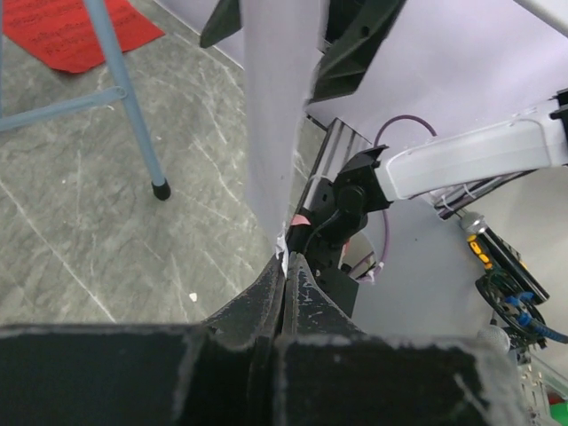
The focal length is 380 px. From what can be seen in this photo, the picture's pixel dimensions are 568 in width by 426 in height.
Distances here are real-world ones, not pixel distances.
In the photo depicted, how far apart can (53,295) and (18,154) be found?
15.6 centimetres

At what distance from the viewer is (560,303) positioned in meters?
1.225

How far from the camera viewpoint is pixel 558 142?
33.8cm

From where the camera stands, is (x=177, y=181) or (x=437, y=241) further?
(x=437, y=241)

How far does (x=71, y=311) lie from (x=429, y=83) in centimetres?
64.1

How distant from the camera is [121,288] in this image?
1.273 feet

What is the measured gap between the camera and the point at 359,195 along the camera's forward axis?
1.535ft

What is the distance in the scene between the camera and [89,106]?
0.343 meters

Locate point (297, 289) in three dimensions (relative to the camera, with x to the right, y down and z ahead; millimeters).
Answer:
(4, 20, 102)

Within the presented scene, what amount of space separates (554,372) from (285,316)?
0.849m

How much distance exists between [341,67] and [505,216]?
92.9 cm

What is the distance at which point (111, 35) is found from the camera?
299 millimetres

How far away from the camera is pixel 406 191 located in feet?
1.469

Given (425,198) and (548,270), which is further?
(548,270)

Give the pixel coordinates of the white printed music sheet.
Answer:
(277, 106)

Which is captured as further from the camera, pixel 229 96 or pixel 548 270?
pixel 548 270

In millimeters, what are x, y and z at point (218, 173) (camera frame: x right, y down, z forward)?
(-88, -54, 533)

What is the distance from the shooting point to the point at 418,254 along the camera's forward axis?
682 millimetres
